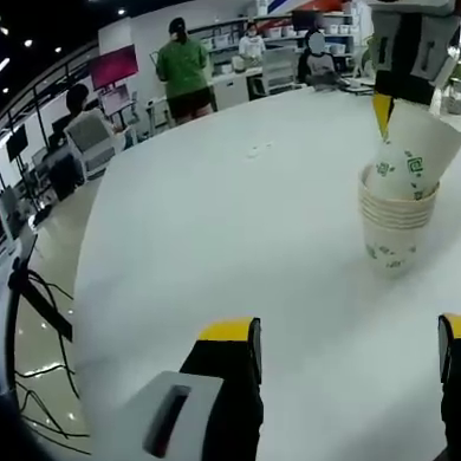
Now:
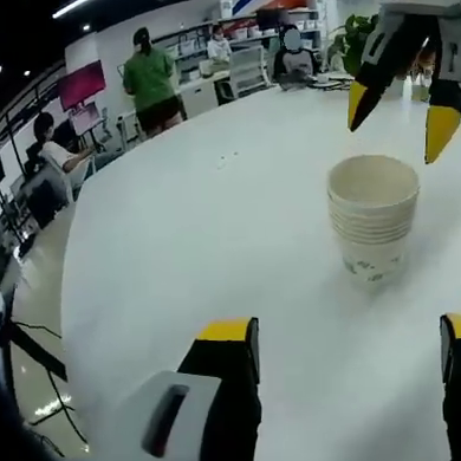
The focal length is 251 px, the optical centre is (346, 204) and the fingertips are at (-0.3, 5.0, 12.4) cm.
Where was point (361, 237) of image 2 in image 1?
[384, 221]
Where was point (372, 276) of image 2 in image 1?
[391, 262]
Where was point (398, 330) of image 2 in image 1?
[410, 321]
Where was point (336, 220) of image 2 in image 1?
[364, 203]
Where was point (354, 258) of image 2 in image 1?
[375, 242]
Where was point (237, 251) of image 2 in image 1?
[260, 237]
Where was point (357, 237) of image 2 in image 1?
[380, 220]
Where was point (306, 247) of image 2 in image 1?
[329, 238]
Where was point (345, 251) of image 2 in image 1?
[368, 236]
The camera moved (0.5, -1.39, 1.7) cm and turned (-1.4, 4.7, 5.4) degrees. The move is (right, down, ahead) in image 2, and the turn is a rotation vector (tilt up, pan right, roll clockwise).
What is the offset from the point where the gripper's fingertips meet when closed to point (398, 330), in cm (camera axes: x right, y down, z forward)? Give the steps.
Same point in image 1: (410, 321)
Lens distortion: noticeable, but triangulation still works here
Without the rotation = (410, 321) rotated by (1.4, -4.7, -5.4) degrees = (398, 306)
Shift in y = 306 − 330 = -24 px
Pixels from centre = 306 − 204 = 102 px
Depth = (focal length × move down − pixels from centre × move ahead) / shift = (251 × (-1.39) − 102 × 1.7) / (-24) = (-348.89 − 173.4) / (-24) = -522.29 / (-24) = 21.8 cm
Right of the camera ≈ 5.1 cm
Down from the camera ≈ 12.2 cm
Offset = (right, down, depth) − fingertips = (5.1, 12.2, 21.8) − (-0.3, 5.0, 12.4) = (5.4, 7.2, 9.4) cm
Between the fingers? no
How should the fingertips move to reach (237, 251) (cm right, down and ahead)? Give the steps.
Same point in image 1: (260, 237)
Lens distortion: too large to triangulate
Depth ≈ 30.5 cm
Right of the camera ≈ -14.5 cm
Down from the camera ≈ 6.2 cm
Offset = (right, down, depth) − fingertips = (-14.5, 6.2, 30.5) − (-0.3, 5.0, 12.4) = (-14.2, 1.2, 18.1) cm
Between the fingers? no
